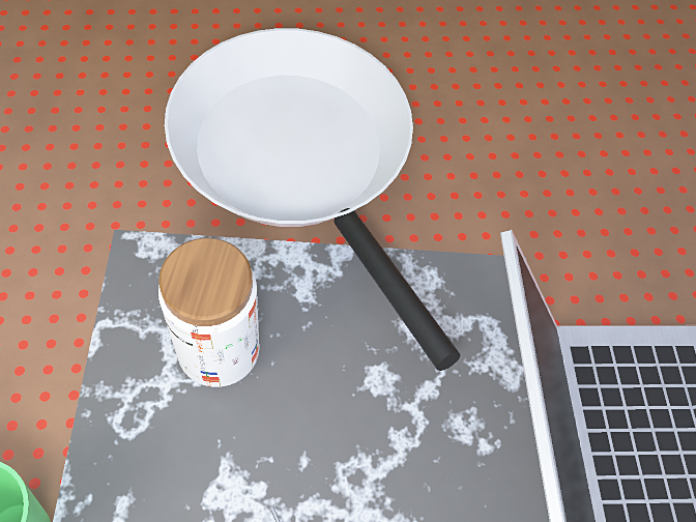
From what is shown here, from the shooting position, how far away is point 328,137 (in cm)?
74.3

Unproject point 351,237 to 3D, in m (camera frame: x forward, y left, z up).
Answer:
(0.641, -0.003, 0.021)

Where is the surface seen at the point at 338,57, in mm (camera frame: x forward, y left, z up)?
(762, 11, 214)

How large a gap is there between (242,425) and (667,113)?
0.564 m

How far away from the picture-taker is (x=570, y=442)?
0.530 meters

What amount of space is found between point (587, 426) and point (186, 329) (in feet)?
1.121

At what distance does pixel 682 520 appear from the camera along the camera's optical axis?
1.910ft

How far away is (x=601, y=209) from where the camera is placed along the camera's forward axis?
0.735 meters

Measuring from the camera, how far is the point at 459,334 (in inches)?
25.77

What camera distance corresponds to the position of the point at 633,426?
0.616 metres

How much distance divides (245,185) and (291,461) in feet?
0.887

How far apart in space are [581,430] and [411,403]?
14.1cm

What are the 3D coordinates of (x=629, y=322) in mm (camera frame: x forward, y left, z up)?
(677, -257, -56)

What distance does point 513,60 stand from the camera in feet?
2.698

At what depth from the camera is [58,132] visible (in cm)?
72.1

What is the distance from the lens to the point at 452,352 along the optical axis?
1.851ft

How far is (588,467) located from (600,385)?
0.239 feet

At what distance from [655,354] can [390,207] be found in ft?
0.890
